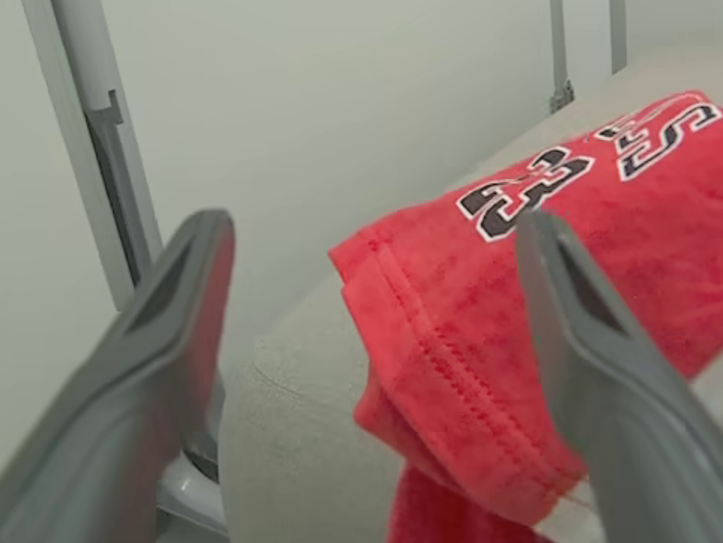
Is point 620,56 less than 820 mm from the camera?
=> nope
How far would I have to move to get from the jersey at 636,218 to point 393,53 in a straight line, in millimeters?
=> 960 mm
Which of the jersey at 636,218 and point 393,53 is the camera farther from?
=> point 393,53
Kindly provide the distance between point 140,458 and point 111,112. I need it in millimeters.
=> 705 mm
